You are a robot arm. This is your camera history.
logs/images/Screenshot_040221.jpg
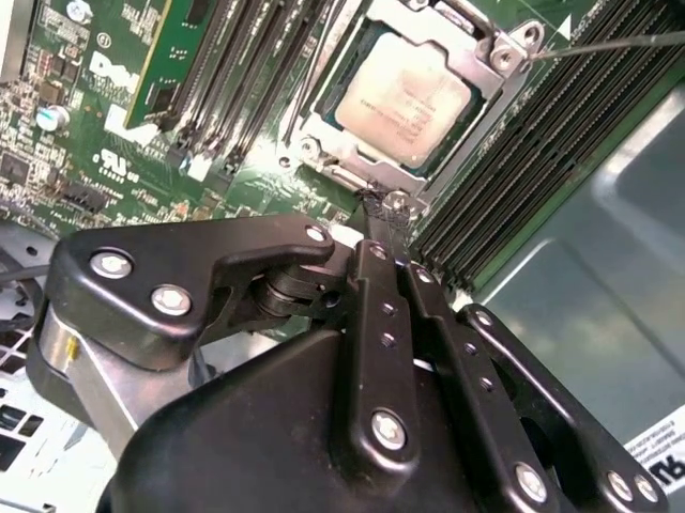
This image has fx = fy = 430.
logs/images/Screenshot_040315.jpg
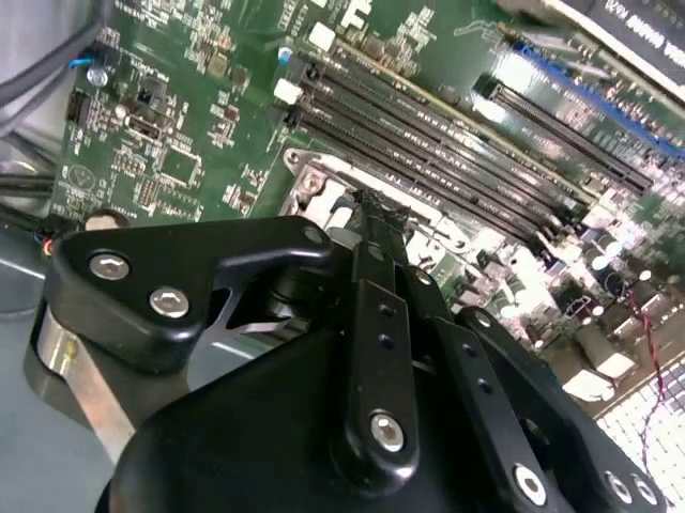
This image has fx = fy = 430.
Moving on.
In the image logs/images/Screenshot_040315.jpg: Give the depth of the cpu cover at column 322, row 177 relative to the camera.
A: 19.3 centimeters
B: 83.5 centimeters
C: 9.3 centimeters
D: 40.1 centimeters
A: 19.3 centimeters
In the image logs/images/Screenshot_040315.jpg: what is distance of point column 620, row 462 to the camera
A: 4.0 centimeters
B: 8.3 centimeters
B: 8.3 centimeters
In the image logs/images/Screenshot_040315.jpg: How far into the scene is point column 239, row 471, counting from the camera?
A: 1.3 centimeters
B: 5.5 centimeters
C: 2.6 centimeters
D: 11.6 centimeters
B: 5.5 centimeters
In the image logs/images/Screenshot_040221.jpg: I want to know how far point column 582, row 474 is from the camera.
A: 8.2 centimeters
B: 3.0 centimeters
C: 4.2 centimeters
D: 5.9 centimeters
A: 8.2 centimeters
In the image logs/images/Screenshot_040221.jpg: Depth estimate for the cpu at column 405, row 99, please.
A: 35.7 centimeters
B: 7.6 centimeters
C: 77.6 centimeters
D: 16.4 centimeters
D: 16.4 centimeters
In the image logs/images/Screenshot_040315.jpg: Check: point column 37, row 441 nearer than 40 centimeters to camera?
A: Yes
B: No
A: Yes
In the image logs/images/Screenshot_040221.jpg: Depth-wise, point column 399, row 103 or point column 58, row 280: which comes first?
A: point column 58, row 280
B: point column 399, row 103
A: point column 58, row 280
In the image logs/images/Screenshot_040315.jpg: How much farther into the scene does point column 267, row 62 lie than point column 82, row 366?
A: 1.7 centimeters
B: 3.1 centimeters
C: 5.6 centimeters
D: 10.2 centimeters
D: 10.2 centimeters
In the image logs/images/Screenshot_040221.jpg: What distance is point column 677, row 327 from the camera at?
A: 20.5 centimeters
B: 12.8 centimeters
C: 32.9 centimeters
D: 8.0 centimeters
B: 12.8 centimeters
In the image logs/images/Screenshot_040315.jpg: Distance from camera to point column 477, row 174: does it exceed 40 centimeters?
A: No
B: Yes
A: No
